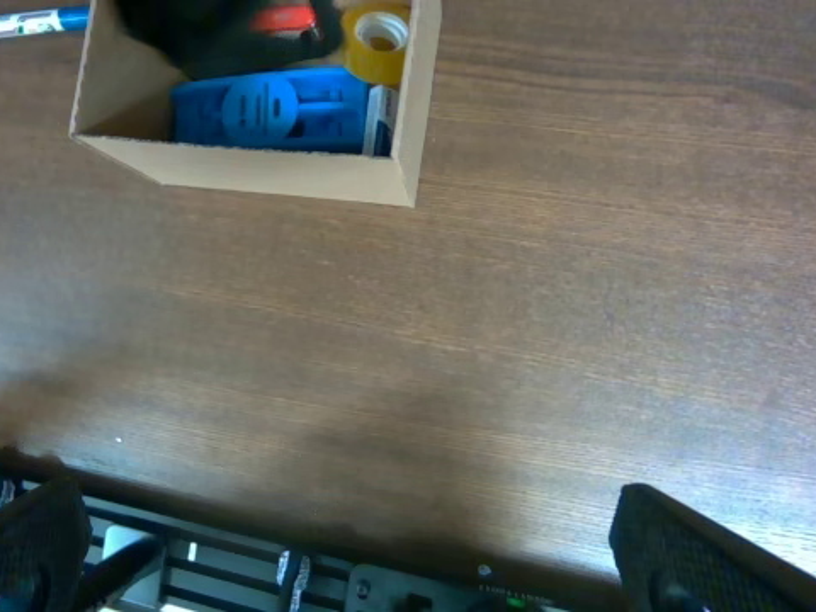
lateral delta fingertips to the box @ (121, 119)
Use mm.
152 mm to the left.
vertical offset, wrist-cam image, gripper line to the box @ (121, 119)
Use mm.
32 mm up.
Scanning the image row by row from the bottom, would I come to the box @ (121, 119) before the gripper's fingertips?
No.
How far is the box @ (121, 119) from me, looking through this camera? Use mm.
Roughly 358 mm.
